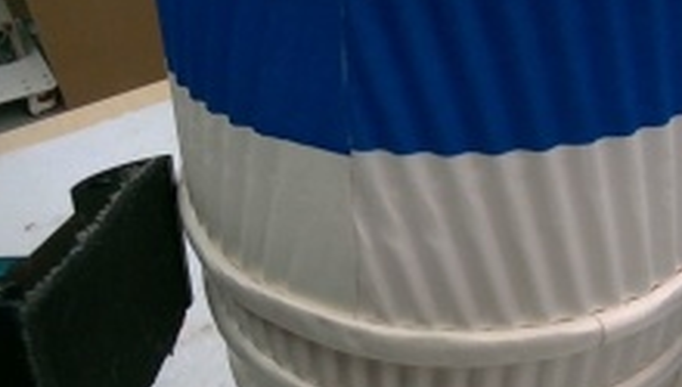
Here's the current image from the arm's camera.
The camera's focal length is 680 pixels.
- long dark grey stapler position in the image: no long dark grey stapler in this image
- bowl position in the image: not visible
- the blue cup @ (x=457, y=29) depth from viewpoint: 5 cm
